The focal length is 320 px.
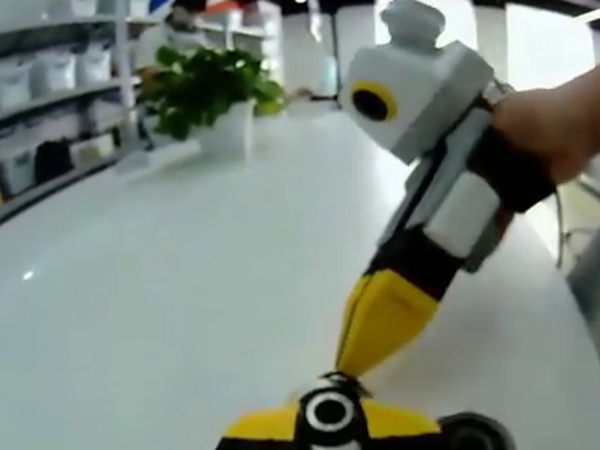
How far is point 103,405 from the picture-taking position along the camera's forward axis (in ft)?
0.454

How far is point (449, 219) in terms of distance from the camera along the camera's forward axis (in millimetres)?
110

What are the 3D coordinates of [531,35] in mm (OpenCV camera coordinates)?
(3309, -2971, 3239)

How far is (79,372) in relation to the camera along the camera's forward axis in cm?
16.2

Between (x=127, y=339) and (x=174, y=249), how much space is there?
135 millimetres

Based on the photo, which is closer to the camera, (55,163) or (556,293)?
(556,293)

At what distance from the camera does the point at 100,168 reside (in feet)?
7.287

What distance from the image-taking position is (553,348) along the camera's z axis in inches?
5.39

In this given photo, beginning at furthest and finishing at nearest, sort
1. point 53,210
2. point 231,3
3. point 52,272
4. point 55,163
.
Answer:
point 231,3, point 55,163, point 53,210, point 52,272

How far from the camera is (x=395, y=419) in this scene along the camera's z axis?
84 millimetres

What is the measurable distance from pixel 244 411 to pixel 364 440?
7.8cm

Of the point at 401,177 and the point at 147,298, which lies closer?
the point at 147,298

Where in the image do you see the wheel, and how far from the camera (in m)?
[331, 413], 0.106 m

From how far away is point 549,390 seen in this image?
113 mm

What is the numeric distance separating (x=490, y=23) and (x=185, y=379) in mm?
5448

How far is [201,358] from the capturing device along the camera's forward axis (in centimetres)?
17.3

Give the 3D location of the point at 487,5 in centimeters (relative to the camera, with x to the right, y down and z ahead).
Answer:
(270.0, -345.4, 341.2)

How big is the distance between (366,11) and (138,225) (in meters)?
5.306
